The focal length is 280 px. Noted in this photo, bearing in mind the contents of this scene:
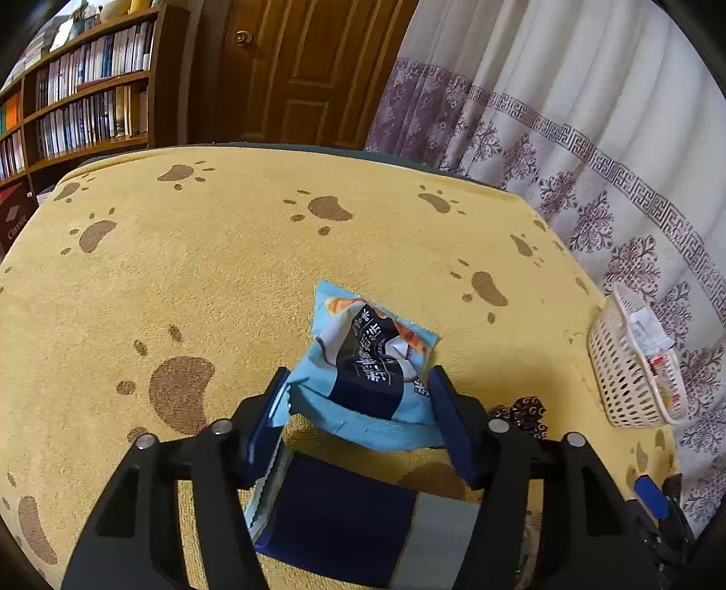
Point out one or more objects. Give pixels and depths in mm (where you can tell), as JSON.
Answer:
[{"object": "curtain", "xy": [590, 114]}, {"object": "basket", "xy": [635, 363]}, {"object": "light blue snack bag", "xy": [363, 363], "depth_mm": 112}, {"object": "bookshelf", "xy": [82, 91]}, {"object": "wooden door", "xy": [295, 68], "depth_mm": 812}, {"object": "yellow paw-print cloth", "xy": [204, 272], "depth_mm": 168}]

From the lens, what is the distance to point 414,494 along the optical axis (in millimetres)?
104

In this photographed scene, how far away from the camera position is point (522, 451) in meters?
0.061

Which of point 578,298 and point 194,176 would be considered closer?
point 194,176

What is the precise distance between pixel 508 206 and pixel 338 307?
41.0cm

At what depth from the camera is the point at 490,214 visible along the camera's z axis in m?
0.359

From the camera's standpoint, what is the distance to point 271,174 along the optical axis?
26.9 centimetres

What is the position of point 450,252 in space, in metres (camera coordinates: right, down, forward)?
(0.089, -0.046, 0.261)

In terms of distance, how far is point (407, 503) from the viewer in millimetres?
100

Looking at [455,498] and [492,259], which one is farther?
[492,259]

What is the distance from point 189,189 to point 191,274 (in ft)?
0.397

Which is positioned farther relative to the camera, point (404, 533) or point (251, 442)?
point (404, 533)

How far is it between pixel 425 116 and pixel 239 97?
75.4cm

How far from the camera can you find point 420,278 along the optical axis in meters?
0.223

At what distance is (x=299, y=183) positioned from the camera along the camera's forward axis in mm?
269

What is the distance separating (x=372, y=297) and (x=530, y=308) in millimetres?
170

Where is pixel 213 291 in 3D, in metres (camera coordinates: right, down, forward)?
(-0.094, -0.005, 0.162)

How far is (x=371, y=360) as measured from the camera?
11.5 centimetres
